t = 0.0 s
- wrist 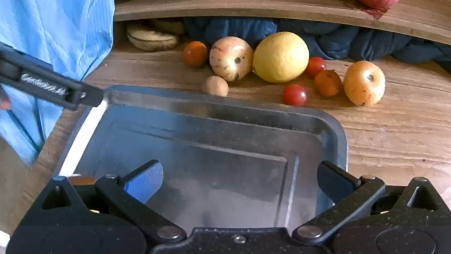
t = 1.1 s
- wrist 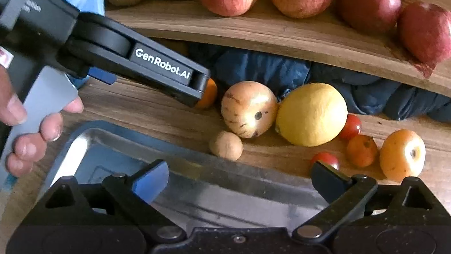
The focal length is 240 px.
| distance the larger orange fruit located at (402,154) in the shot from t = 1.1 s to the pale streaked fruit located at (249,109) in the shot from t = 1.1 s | 14 centimetres |
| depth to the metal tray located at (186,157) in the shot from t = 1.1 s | 20 centimetres |
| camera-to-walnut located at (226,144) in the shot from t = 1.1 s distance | 20 centimetres |
